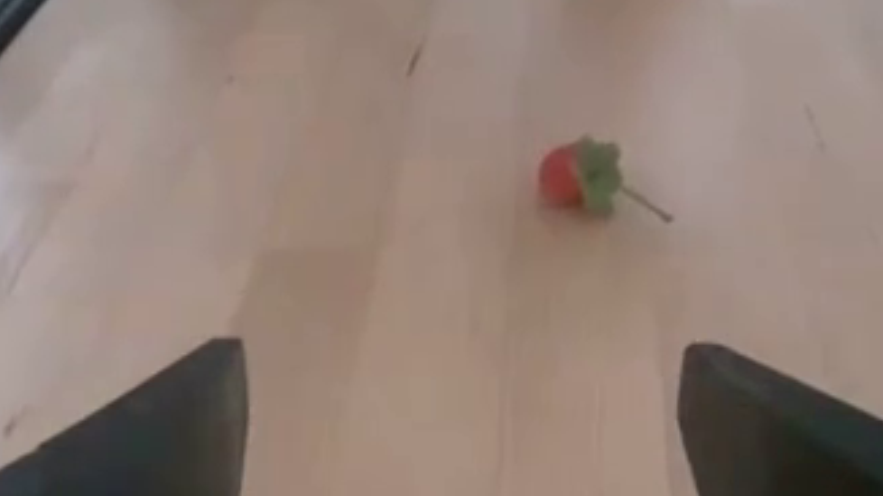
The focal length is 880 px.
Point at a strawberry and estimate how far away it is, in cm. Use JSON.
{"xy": [583, 185], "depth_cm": 32.0}
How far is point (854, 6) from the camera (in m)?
0.395
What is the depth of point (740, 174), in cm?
32.7
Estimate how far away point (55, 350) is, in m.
0.309
